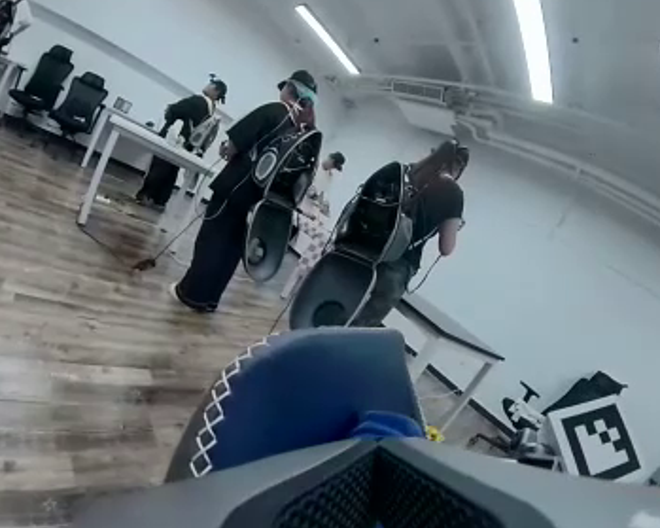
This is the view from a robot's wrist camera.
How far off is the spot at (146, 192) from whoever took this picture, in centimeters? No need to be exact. 300 cm
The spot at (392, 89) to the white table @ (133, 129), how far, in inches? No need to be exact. 134 in
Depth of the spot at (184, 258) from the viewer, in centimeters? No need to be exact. 238 cm
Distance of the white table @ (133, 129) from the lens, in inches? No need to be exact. 72 in
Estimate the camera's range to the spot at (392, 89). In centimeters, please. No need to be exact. 383 cm
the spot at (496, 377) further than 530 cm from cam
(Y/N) N
